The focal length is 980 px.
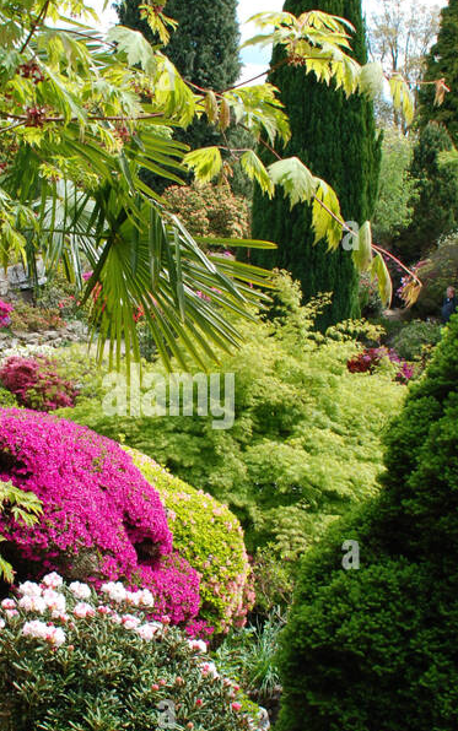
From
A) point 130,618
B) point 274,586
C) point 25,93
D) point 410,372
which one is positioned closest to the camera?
point 25,93

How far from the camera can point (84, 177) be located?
3.68 metres

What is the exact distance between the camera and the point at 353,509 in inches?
215

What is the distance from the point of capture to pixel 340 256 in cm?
1928

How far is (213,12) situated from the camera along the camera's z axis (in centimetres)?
2668

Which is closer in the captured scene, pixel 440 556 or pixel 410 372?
pixel 440 556

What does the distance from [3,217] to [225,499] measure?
579 cm

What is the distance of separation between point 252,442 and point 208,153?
23.8ft

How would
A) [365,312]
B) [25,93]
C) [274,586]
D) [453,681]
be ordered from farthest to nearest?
[365,312] > [274,586] > [453,681] > [25,93]

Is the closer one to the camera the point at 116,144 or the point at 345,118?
the point at 116,144

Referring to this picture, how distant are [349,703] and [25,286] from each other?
15.6m

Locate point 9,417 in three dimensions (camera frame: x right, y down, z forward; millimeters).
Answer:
(-1619, 387, 7098)

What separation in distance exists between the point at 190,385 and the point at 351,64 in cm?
726

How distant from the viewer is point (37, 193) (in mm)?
3767

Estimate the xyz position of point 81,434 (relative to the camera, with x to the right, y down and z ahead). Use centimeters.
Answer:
(-114, 54, 747)

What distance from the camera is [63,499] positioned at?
6.77 meters

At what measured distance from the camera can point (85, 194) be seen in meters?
4.20

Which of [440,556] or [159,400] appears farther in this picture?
[159,400]

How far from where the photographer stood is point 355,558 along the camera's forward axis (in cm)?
514

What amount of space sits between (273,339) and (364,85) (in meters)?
8.47

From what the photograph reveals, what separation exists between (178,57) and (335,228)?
24.3 m

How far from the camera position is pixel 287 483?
9472mm

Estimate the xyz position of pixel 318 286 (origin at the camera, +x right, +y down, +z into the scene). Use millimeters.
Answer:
(1710, -1497, 19252)
